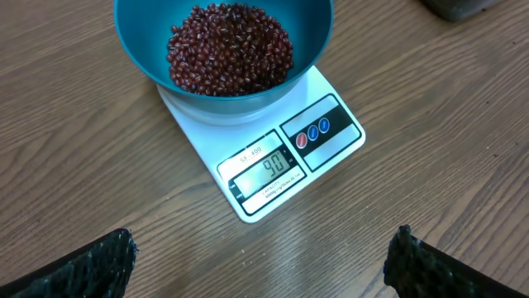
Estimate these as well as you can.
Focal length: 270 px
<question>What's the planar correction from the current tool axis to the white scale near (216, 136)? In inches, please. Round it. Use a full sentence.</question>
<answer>The alignment correction needed for the white scale near (216, 136) in the end effector's frame is 2 in left and 1 in down.</answer>
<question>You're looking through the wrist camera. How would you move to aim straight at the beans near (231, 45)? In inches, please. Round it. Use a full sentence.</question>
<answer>You point straight at the beans near (231, 45) after moving 1 in left and 2 in up.</answer>
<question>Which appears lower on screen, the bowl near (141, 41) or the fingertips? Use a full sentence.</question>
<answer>The fingertips are lower in the image.</answer>
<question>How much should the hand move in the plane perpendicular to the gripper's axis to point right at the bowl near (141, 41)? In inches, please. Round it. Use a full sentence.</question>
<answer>Along its own axes, the gripper should go toward the bowl near (141, 41) by 4 in left and 2 in up.</answer>
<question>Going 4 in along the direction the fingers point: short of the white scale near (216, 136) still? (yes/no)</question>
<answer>yes</answer>
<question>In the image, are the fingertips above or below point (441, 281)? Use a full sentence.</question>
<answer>In the image, the fingertips are above point (441, 281).</answer>
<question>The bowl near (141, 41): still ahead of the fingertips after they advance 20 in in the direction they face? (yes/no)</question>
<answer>no</answer>
